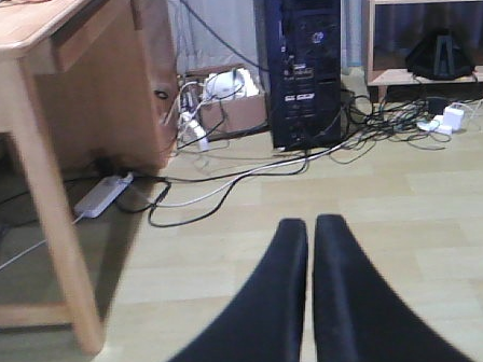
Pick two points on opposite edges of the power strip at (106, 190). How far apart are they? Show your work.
True span: about 18.0 cm
Endpoints: (80, 215), (122, 176)
Span in the image = sqrt((122 - 80)^2 + (215 - 176)^2) = 57 px
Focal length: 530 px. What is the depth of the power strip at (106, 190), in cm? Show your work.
Distance = focal length * true span / span in the image = 530 * 18.0 / 57 = 167.4 cm
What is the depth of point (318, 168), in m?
1.858
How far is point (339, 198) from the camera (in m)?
1.696
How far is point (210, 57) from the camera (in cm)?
242.5
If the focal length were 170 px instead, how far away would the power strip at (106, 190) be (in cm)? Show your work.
Distance = focal length * true span / span in the image = 170 * 18.0 / 57 = 53.7 cm
